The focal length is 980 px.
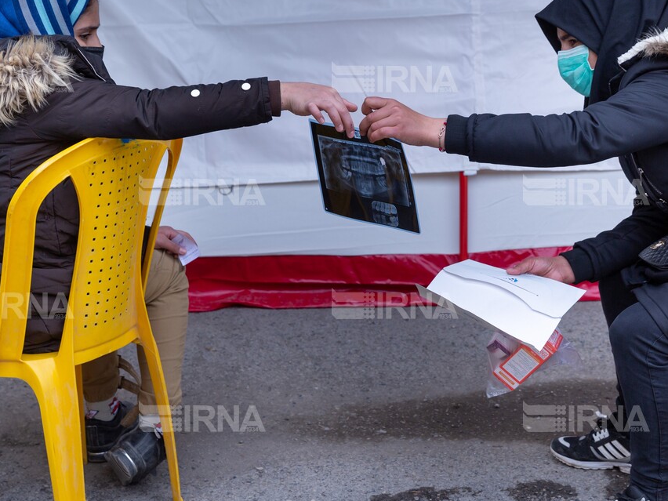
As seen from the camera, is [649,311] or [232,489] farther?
[232,489]

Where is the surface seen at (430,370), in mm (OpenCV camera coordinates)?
(381, 472, 3849)

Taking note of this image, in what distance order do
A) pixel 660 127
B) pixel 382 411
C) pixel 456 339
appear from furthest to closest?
pixel 456 339 → pixel 382 411 → pixel 660 127

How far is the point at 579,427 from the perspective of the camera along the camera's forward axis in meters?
3.22

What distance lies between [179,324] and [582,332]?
1977 mm

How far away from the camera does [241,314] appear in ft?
14.9

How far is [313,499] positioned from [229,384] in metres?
1.05

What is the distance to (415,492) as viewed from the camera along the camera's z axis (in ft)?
9.31

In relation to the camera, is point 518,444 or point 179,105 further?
point 518,444

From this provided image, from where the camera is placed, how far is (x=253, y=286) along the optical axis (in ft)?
15.2

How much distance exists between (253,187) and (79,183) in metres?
2.12

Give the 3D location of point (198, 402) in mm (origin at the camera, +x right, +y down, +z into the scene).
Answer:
(-494, 557, 3624)

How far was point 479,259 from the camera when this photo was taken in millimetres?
4466

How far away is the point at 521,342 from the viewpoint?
2.40 m

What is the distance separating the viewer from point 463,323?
4.35m

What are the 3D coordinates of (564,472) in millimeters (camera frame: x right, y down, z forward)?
(699, 672, 2937)

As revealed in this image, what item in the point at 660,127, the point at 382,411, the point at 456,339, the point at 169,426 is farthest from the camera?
the point at 456,339

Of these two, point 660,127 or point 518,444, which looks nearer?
point 660,127

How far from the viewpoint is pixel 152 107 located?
7.66 ft

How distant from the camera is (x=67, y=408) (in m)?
2.37

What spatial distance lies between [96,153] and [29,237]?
9.8 inches

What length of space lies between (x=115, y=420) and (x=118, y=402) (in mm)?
58

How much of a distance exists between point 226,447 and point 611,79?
66.1 inches
